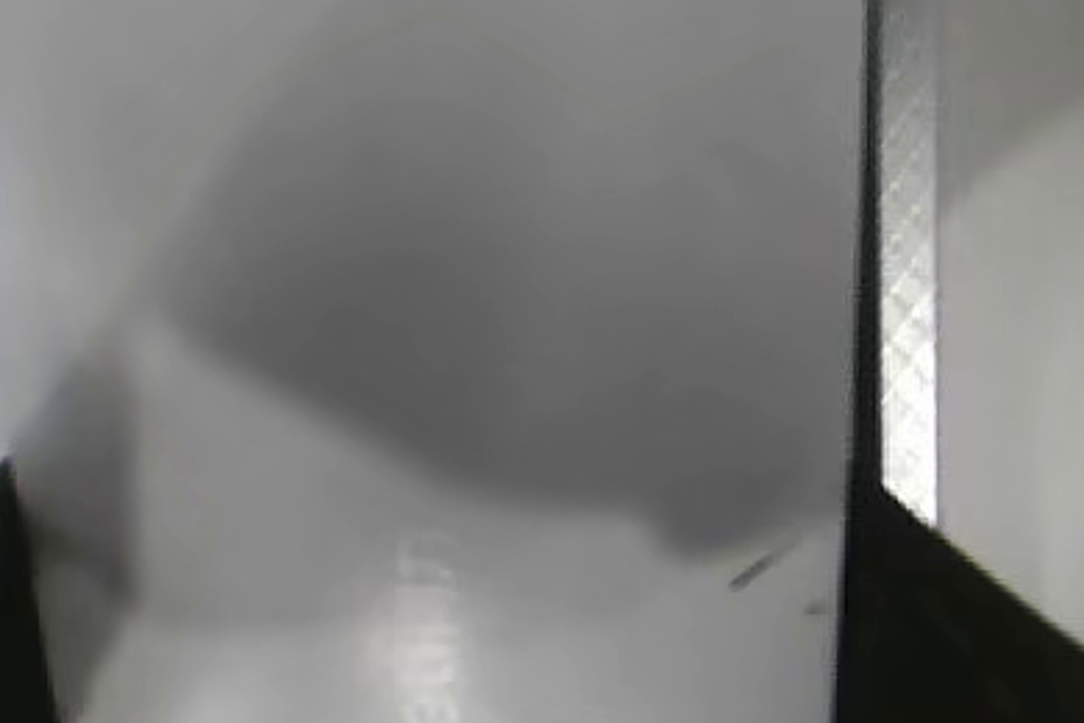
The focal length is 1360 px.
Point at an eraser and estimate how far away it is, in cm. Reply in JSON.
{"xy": [440, 193], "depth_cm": 9.1}
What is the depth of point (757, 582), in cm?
9.8
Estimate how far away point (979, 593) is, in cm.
9.0
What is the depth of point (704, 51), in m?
0.088
